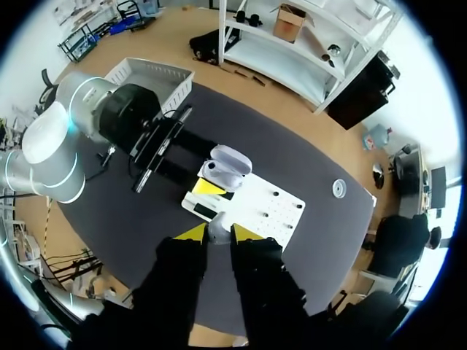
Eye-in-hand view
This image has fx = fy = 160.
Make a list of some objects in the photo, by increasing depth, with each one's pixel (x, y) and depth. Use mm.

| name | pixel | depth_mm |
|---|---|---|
| white pegboard plate | [260, 206] | 371 |
| white plastic basket | [171, 84] | 443 |
| black backpack | [204, 47] | 1250 |
| white metal shelf | [288, 68] | 1253 |

